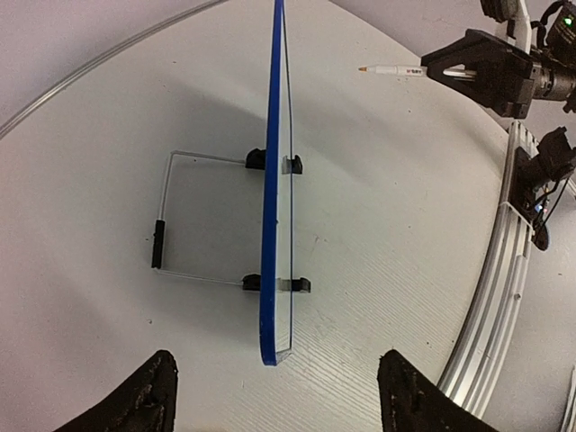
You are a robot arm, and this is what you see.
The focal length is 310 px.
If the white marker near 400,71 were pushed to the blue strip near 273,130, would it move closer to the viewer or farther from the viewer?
closer
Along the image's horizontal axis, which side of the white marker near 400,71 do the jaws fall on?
left
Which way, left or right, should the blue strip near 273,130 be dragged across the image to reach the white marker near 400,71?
right
